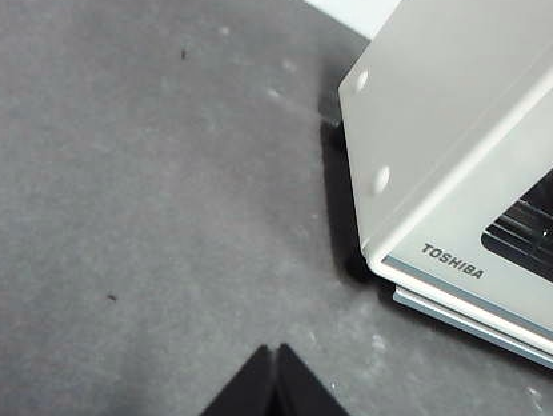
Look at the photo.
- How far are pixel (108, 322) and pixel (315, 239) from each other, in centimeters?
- The distance is about 15.7 cm.
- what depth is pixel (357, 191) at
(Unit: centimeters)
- I'd say 37.1 cm.
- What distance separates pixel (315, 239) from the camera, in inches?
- Approximately 14.7 in.
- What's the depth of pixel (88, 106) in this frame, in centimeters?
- Somewhere near 34.8 cm.
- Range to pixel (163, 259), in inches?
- Close to 11.5 in.
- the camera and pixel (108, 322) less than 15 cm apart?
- No
